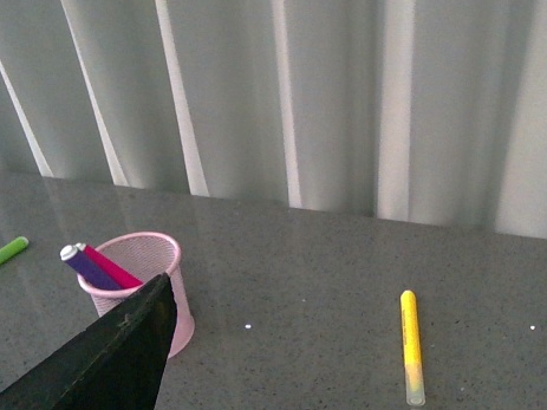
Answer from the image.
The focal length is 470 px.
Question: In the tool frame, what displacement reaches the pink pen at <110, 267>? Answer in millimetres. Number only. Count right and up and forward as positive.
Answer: (-207, -217, 265)

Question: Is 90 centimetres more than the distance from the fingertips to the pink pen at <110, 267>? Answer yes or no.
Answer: yes

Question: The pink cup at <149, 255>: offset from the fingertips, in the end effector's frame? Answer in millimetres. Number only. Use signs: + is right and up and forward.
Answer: (-186, -235, 306)

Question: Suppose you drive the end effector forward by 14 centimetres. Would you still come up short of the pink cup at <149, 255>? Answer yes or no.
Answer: yes

